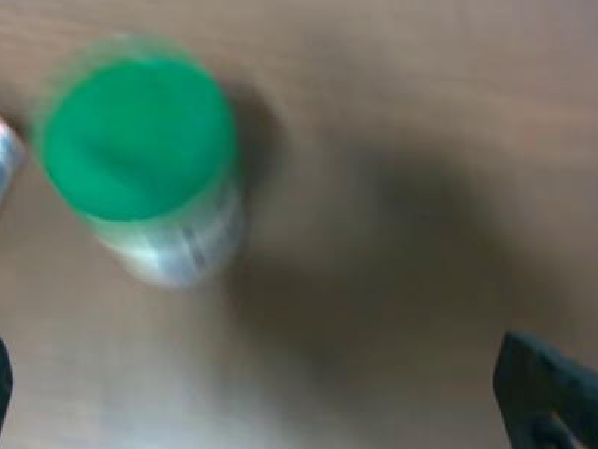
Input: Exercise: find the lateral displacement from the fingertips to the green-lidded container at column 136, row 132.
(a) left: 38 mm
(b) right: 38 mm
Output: a
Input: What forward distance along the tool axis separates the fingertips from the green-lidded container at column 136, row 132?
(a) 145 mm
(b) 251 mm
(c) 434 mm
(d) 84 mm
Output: d
